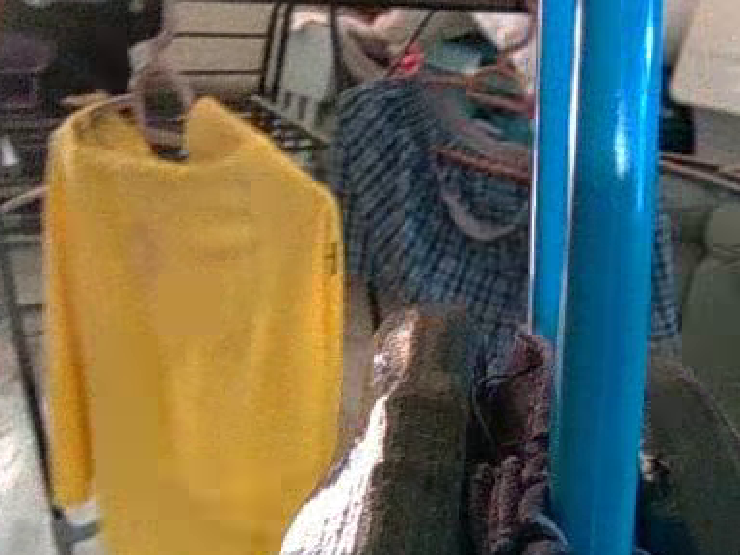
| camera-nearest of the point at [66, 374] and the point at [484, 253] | point at [66, 374] |
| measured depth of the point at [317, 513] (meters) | 0.067 |
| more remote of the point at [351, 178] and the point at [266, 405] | point at [351, 178] |
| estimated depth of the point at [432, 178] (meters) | 0.910 |
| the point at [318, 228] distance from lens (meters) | 0.639 |
